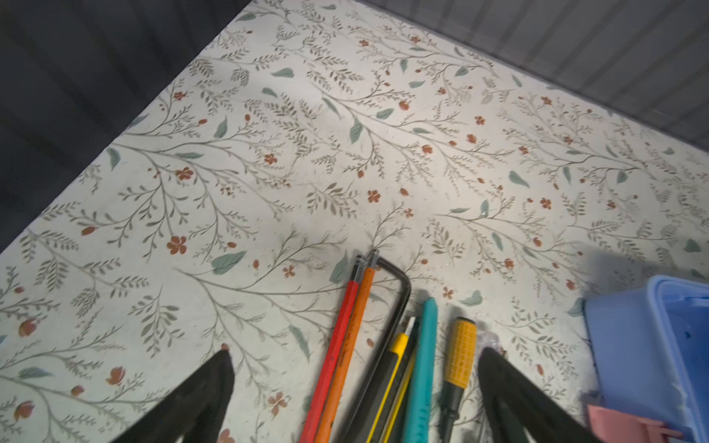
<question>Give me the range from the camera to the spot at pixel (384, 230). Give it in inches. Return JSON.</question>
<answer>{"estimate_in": 11.2}</answer>
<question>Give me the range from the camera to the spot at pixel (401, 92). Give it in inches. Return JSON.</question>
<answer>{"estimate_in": 14.6}</answer>
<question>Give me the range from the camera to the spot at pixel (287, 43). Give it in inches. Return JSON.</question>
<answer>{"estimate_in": 14.6}</answer>
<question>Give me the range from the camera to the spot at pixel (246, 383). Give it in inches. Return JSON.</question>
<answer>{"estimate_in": 8.4}</answer>
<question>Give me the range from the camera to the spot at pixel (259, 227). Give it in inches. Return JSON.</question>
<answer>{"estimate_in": 10.4}</answer>
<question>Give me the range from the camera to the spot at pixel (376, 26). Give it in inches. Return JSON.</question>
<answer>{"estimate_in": 16.6}</answer>
